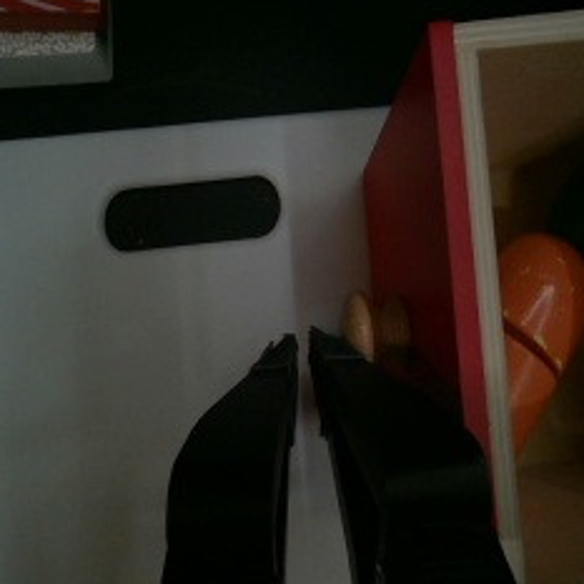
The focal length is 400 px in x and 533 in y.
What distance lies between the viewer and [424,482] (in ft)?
0.232

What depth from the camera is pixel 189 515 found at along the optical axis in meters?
0.070

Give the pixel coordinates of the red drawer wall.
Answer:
(422, 209)

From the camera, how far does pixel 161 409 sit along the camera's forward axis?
17.5 centimetres

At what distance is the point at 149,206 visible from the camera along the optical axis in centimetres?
18.1

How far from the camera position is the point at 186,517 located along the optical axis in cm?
7.0

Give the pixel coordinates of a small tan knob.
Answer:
(369, 322)

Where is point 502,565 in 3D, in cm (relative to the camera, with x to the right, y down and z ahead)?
(3.6, 3.5, 6.6)

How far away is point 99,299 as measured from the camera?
0.177m

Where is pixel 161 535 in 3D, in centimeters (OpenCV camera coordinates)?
(-5.7, 8.0, 17.0)

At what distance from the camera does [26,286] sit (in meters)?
0.176

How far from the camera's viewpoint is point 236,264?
0.182m
